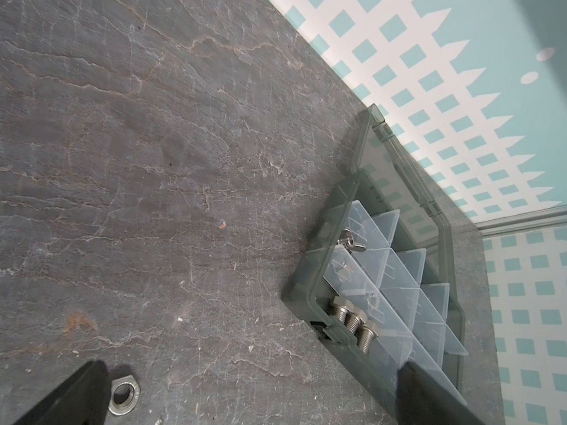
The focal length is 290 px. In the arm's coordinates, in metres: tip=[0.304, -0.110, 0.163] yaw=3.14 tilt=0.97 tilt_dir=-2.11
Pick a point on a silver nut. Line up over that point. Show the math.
Silver nut: pixel (124, 386)
Spot straight below the gripper: (120, 347)
Error right in the image ≈ 0.005 m
Error up in the image ≈ -0.024 m
Image right, in the arm's axes = (cos(yaw), sin(yaw)) = (cos(3.14), sin(3.14)) = (-1.000, 0.002)
Image up, in the arm's axes = (-sin(yaw), cos(yaw)) = (-0.002, -1.000)
Move = error right × image right + error up × image up = 0.005 × (-1.000, 0.002) + (-0.024) × (-0.002, -1.000) = (-0.005, 0.024) m
New position = tip + move = (0.304, -0.110) + (-0.005, 0.024) = (0.299, -0.086) m
Length of the move = √((-0.005)² + 0.024²) = 0.025 m
Lined up already (within 0.02 m)? 0.025 ≥ 0.02, so no
